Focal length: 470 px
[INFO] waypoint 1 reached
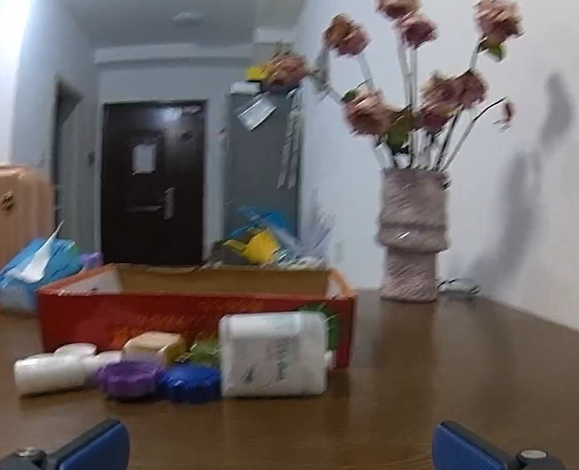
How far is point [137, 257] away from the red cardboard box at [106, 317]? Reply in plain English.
The red cardboard box at [106, 317] lies at a distance from point [137, 257] of about 4841mm.
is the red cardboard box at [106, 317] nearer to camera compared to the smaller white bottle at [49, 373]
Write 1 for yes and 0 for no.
0
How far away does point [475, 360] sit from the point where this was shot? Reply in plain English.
From the viewpoint of this photo, point [475, 360] is 474mm away.
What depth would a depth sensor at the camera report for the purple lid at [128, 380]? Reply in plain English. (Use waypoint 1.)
The purple lid at [128, 380] has a depth from the camera of 337mm.
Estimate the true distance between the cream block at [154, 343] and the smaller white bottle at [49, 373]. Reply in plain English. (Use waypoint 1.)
The 3D distance between the cream block at [154, 343] and the smaller white bottle at [49, 373] comes to 101mm.
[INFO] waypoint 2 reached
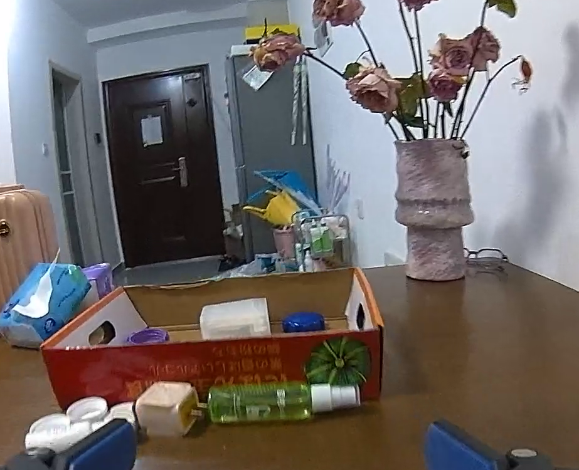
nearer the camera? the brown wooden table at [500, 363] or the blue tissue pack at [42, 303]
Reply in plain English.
The brown wooden table at [500, 363] and the blue tissue pack at [42, 303] differ in depth, and the closer of them is the brown wooden table.
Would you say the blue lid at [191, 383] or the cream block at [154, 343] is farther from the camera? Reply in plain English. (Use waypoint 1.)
Between the blue lid at [191, 383] and the cream block at [154, 343], the more distant from the lens is the cream block.
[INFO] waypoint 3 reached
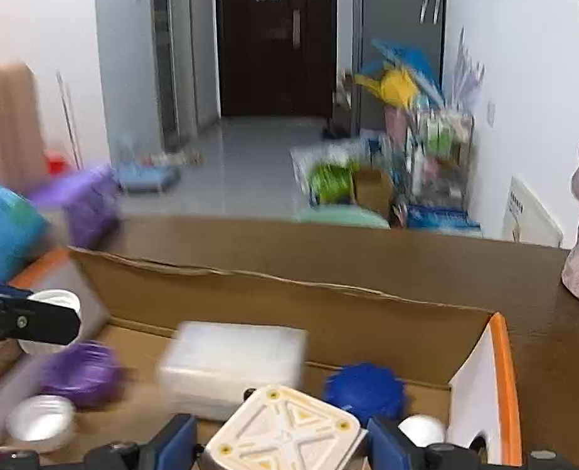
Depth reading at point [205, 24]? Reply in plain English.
The range from the camera to point [205, 24] is 4269mm.
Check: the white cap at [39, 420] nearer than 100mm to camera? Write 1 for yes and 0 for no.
0
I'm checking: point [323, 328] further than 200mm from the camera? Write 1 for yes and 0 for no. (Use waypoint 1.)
1
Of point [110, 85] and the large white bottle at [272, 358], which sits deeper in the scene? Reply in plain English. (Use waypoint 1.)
Of the pair point [110, 85] and the large white bottle at [272, 358], the one farther out is point [110, 85].
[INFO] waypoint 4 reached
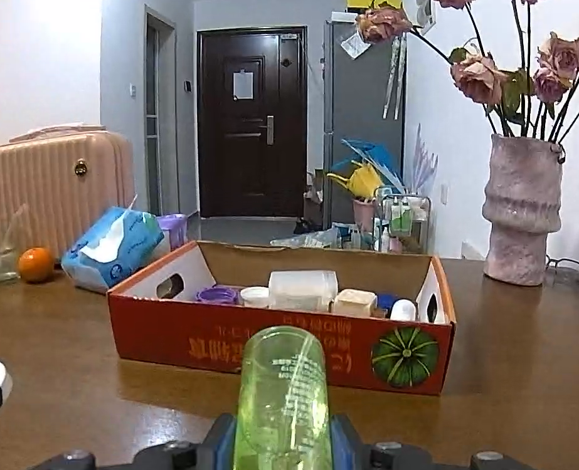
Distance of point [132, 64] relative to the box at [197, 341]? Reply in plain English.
The estimated distance from point [132, 64] to the box at [197, 341] is 3483mm.
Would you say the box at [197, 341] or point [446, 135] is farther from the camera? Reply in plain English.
In this photo, of the box at [197, 341] and point [446, 135], the more distant one is point [446, 135].
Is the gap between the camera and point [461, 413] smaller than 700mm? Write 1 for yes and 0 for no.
1
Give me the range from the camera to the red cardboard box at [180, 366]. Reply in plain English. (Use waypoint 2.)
Judging by eye, the red cardboard box at [180, 366] is 401mm from the camera.
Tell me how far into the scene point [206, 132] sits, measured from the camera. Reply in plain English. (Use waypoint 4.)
Relative to the camera, point [206, 132] sits at a depth of 5103mm.
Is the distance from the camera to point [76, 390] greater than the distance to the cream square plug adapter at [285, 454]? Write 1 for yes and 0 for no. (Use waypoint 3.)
1
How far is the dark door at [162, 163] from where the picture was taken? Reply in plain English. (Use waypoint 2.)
Looking through the camera, the dark door at [162, 163] is about 4990mm away.
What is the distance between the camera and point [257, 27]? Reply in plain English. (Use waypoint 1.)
The camera is separated from point [257, 27] by 4002mm.
